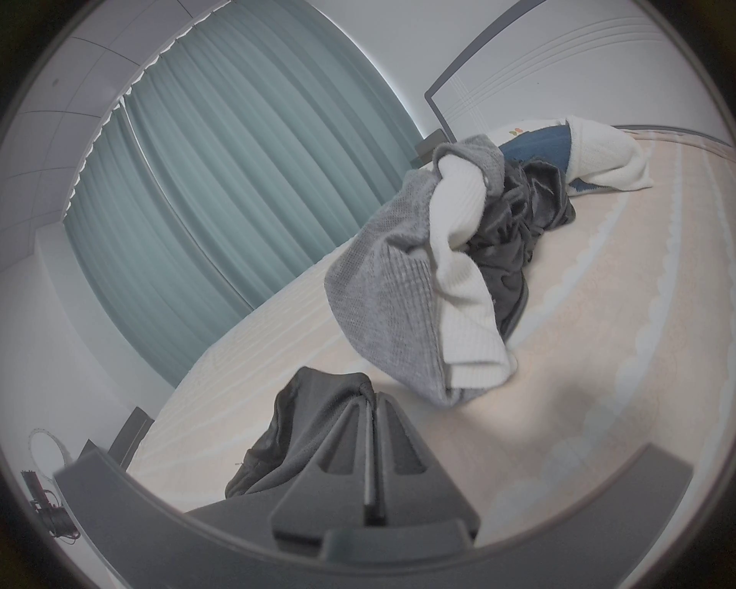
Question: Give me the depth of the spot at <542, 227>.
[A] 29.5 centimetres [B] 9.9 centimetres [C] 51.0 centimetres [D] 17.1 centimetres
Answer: D

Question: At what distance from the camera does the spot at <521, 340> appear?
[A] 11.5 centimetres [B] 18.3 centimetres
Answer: A

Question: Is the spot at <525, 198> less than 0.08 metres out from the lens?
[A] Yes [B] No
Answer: B

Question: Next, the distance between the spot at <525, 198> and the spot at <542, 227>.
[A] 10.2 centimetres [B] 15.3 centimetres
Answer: A

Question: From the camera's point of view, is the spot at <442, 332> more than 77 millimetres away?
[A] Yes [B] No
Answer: A

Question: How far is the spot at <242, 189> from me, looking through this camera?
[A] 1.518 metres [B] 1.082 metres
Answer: B

